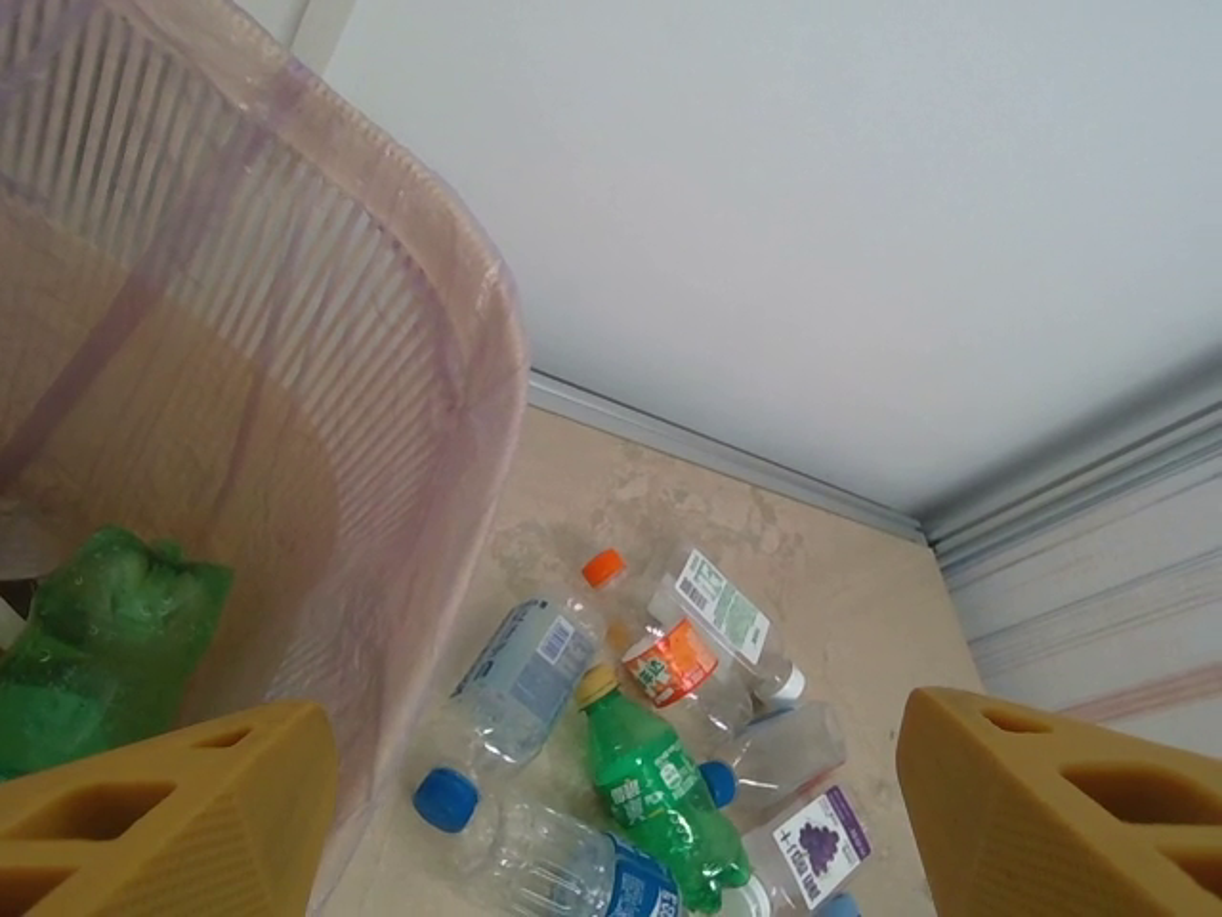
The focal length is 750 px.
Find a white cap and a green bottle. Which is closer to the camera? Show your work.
White cap: at (787, 696), depth: about 59.9 cm
Green bottle: at (652, 788), depth: about 45.6 cm
Depths: 45.6 < 59.9
Closer to the camera: green bottle
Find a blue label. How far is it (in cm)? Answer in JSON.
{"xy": [634, 887], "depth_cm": 40.2}
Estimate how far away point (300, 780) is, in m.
0.086
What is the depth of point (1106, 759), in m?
0.070
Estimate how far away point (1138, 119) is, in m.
0.578
